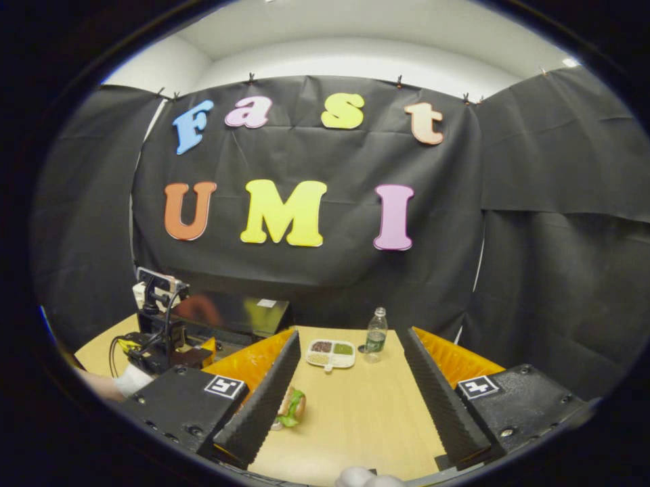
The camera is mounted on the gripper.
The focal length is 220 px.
[request] Is the spot at pixel (x=288, y=128) further away from the camera than the spot at pixel (x=485, y=320)? (yes/no)
[reply] Yes
[request] How far back from the lens is the spot at pixel (x=314, y=258)? Use a full sentence.
[reply] Seen from the camera, the spot at pixel (x=314, y=258) lies at a depth of 86.4 cm.
[request] please estimate depth for the spot at pixel (x=261, y=194)
Use a full sentence.
[reply] The camera is separated from the spot at pixel (x=261, y=194) by 86.3 cm.
[request] How far is the spot at pixel (x=395, y=99) from where the picture was taken? Use a full sentence.
[reply] From the viewpoint of this photo, the spot at pixel (x=395, y=99) is 80.6 cm away.
[request] From where this photo was taken, how far away is the spot at pixel (x=295, y=316)? Use a full sentence.
[reply] Seen from the camera, the spot at pixel (x=295, y=316) lies at a depth of 87.7 cm.
